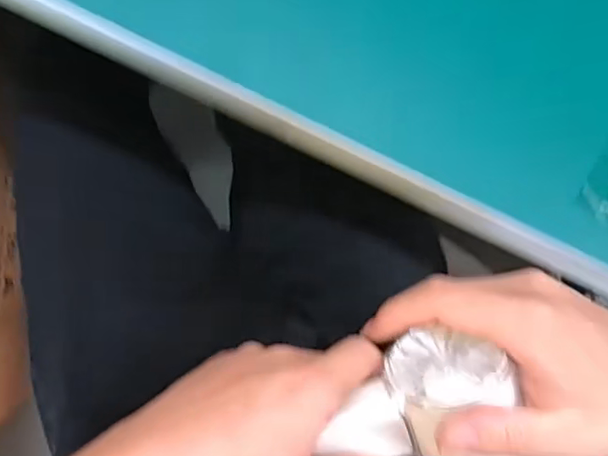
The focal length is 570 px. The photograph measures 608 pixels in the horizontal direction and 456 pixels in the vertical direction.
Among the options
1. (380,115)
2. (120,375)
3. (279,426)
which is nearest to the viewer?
(279,426)

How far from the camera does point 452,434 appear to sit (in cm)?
22.1

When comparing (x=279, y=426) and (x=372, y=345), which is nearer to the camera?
(x=279, y=426)

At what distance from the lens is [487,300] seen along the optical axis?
0.250m

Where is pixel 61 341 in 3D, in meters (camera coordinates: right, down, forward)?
(-0.192, 0.090, 0.429)

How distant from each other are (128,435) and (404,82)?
1.201 feet

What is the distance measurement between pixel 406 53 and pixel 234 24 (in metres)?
0.143

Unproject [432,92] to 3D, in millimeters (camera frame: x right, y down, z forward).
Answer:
(102, -109, 491)

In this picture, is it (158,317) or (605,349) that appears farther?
(158,317)

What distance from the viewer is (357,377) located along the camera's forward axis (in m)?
0.264

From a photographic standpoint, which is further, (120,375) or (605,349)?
(120,375)

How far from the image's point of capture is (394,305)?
27.0cm

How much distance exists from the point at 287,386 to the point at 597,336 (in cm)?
13.2

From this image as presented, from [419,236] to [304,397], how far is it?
26.0 centimetres

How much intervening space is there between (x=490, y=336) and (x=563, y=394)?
0.112ft

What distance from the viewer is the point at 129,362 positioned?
44.6cm

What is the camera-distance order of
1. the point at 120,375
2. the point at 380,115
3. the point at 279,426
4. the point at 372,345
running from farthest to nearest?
1. the point at 380,115
2. the point at 120,375
3. the point at 372,345
4. the point at 279,426

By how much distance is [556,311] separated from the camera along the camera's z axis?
25.0cm

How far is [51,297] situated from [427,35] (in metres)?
0.367

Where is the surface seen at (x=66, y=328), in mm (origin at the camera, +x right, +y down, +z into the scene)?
(-185, 78, 423)

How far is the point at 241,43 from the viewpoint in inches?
19.19

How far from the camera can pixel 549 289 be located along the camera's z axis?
10.38 inches

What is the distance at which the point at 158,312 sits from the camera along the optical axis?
1.537 feet
